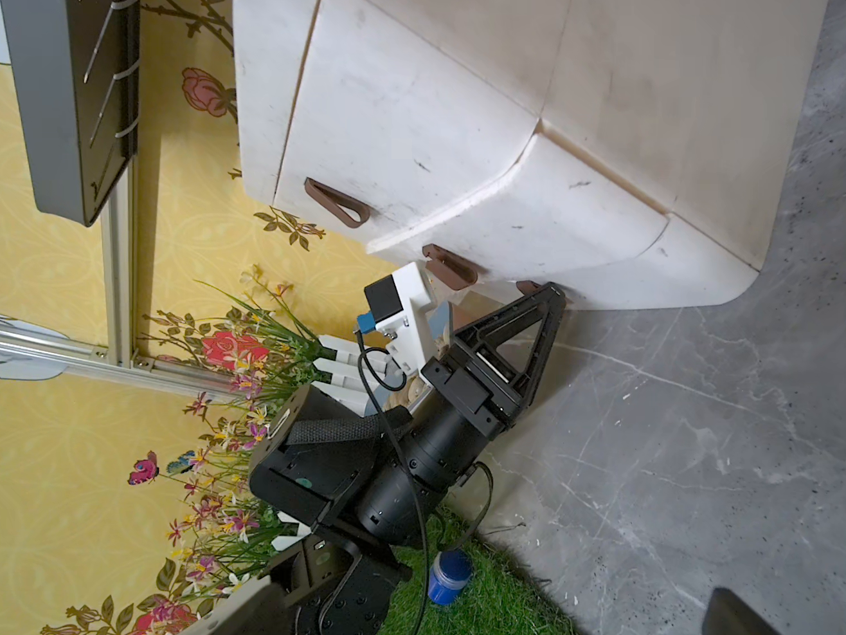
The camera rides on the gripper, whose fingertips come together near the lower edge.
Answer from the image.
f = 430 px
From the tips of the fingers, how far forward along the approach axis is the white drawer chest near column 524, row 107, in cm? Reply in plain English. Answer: Projected onto the approach axis, the distance from the fingertips to the white drawer chest near column 524, row 107 comes to 11.1 centimeters.
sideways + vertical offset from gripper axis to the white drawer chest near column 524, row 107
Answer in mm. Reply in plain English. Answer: The alignment correction needed for the white drawer chest near column 524, row 107 in the gripper's frame is 12 millimeters right and 94 millimeters up.
